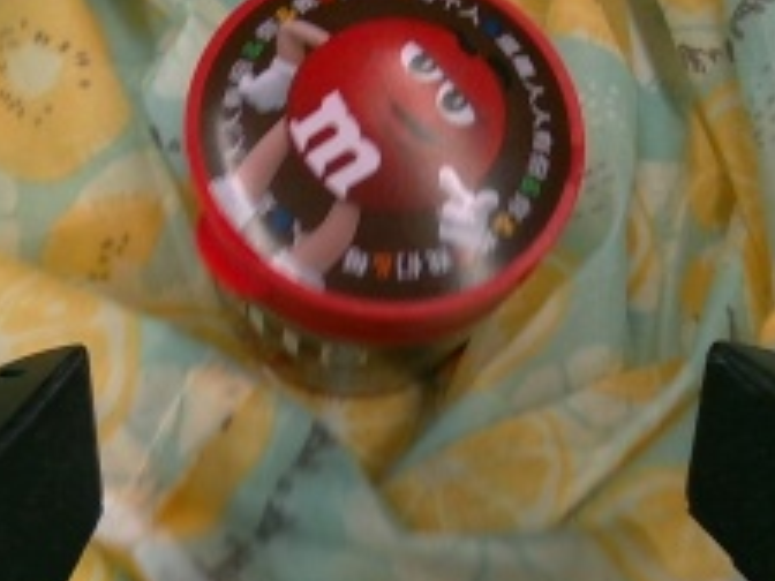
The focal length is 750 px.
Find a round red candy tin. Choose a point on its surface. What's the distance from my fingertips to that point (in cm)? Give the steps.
Where the fingertips would meet: pixel (386, 386), depth ≈ 11.2 cm
Round red candy tin: pixel (385, 122), depth ≈ 11.4 cm
Ahead = object depth - fingertip depth = 11.4 - 11.2 = 0.2 cm
Right of the fingertips ≈ 0.0 cm
Down from the fingertips ≈ -4.0 cm
Distance = √(ahead² + right² + down²) = √(0.2² + 0.0² + (-4.0)²) = 4.0 cm
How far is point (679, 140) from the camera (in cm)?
19.2
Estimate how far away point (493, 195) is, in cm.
11.3
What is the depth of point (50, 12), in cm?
15.5
